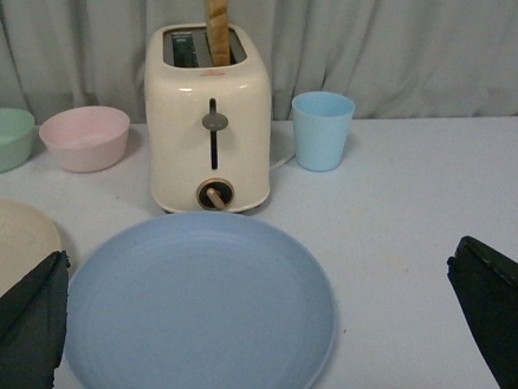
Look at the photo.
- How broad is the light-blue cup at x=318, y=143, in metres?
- That'd be about 0.067 m.
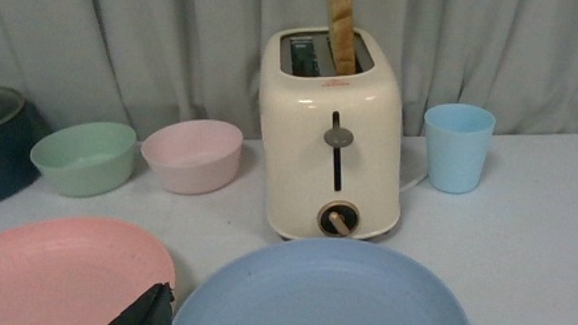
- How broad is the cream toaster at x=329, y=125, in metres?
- That'd be about 0.126 m.
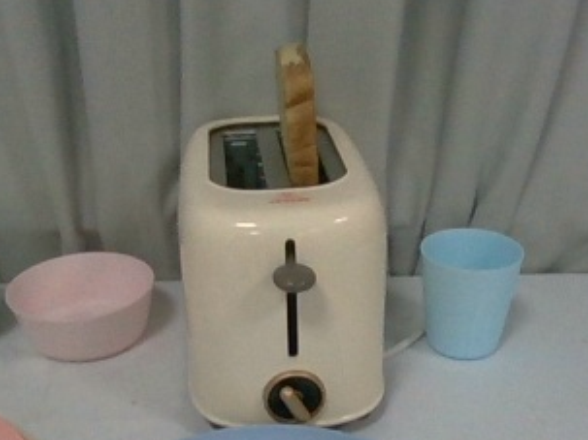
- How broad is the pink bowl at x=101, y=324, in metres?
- That'd be about 0.113 m.
